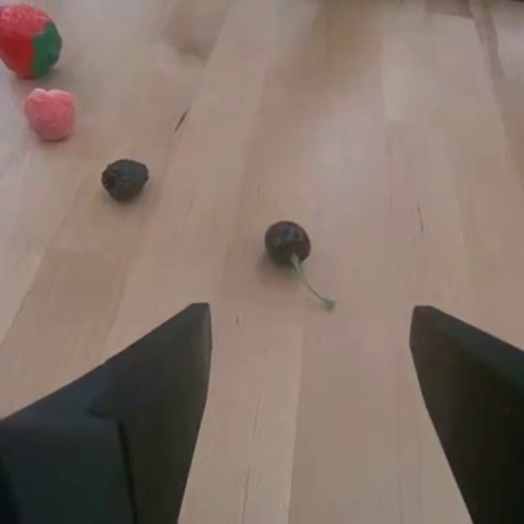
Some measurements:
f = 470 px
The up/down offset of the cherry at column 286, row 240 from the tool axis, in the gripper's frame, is 0.9 in down.
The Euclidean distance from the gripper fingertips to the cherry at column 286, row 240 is 5.6 in.
